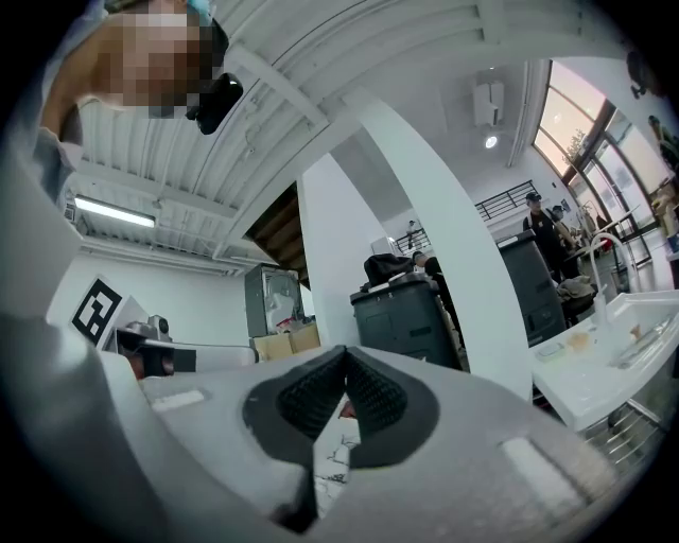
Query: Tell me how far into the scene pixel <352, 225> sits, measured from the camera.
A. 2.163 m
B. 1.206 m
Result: A.
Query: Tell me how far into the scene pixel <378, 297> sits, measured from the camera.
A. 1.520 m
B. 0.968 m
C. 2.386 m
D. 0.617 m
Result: B.
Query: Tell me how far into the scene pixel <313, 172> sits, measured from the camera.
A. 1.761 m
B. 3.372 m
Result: A.
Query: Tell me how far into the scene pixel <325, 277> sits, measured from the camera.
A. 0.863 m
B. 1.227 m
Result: B.
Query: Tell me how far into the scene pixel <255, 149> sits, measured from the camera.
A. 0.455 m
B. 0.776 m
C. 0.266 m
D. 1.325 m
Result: D.
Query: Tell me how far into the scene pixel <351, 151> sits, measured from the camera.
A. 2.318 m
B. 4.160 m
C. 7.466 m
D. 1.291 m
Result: B.
